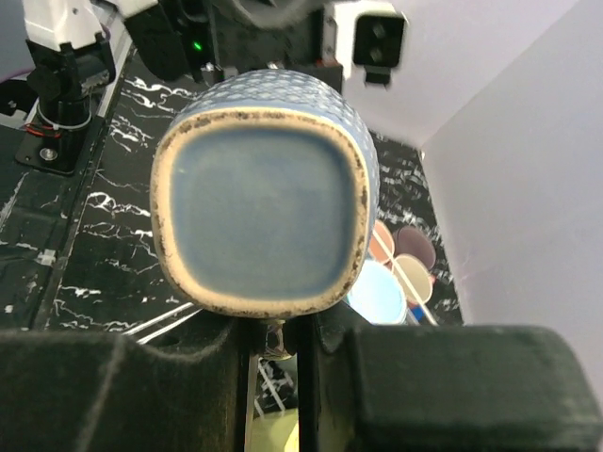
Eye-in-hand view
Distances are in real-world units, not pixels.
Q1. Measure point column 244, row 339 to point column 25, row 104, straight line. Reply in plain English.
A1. About 24.4 inches.

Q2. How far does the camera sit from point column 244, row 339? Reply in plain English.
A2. It's about 3.4 inches away.

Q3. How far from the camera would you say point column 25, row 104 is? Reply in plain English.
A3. Depth: 20.7 inches.

